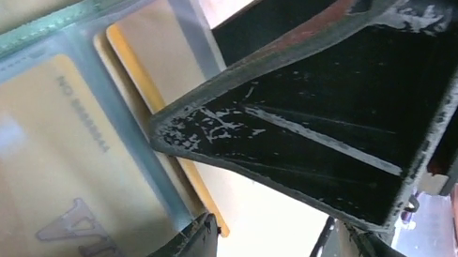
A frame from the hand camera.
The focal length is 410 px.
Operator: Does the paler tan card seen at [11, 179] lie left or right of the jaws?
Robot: From what I can see, left.
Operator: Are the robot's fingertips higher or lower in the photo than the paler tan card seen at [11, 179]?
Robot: The robot's fingertips are lower in the photo.
